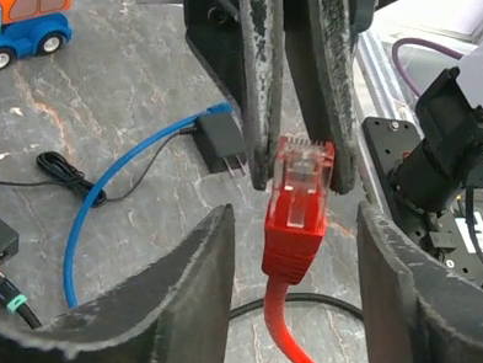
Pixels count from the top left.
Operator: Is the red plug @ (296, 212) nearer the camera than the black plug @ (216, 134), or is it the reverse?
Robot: the red plug
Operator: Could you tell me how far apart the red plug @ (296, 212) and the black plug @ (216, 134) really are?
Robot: 37.5 cm
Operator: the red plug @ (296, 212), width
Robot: 1.2 cm
